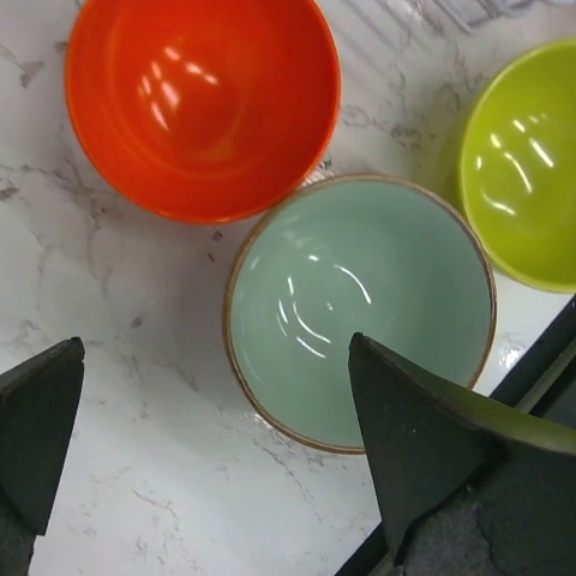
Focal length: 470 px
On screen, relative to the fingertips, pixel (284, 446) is lower.
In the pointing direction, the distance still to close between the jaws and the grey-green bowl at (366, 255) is 3.2 inches.
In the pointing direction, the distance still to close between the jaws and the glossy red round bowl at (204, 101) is 5.0 inches.
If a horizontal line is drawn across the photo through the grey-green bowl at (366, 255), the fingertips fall below it.
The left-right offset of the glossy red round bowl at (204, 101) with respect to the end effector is 0.2 inches to the left.
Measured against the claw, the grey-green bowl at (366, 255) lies right.
